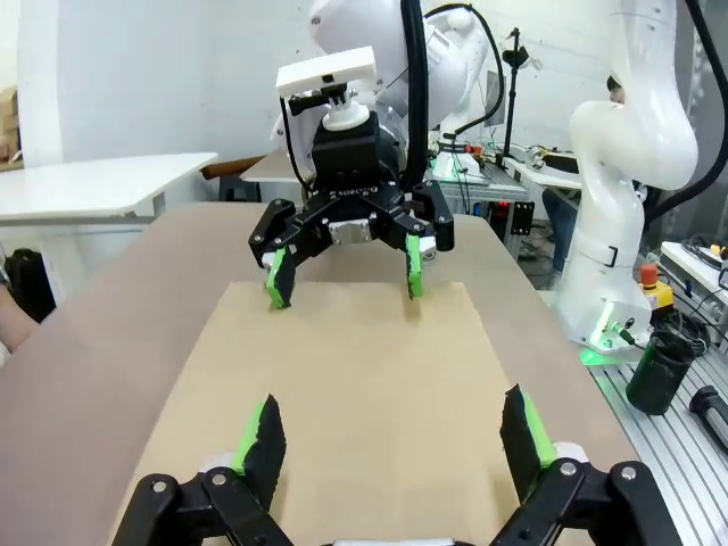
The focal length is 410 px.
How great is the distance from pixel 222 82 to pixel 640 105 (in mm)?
3009

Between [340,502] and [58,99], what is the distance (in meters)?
1.841

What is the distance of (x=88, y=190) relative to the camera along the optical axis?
0.857m

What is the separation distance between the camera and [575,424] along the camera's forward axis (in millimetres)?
300

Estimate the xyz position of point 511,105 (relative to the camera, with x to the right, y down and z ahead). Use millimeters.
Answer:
(728, -860, 1832)

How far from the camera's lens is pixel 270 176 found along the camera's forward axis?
1630 millimetres

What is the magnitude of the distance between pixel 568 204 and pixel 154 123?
2296 millimetres

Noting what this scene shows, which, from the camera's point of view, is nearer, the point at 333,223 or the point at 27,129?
the point at 333,223

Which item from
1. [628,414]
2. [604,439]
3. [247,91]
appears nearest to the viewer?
[604,439]

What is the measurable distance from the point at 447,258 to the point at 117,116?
193.5cm

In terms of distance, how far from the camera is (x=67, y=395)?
0.290m

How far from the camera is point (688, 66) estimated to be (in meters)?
2.294

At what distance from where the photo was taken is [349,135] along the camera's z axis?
1.028ft

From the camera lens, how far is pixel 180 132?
2.437 meters

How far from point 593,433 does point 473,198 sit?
1457 millimetres

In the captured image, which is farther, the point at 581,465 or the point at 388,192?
the point at 388,192

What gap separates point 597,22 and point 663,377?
340.6 centimetres

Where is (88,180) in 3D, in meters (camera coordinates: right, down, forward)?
(-0.774, -0.278, 0.957)

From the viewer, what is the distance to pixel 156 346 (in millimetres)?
365

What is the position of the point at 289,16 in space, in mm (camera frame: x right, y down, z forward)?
(-546, -1923, 2571)

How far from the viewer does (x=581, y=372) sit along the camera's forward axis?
1.180ft

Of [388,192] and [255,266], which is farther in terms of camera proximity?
[255,266]

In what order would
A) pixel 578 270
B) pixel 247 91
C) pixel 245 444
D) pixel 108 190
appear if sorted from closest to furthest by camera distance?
pixel 245 444, pixel 578 270, pixel 108 190, pixel 247 91
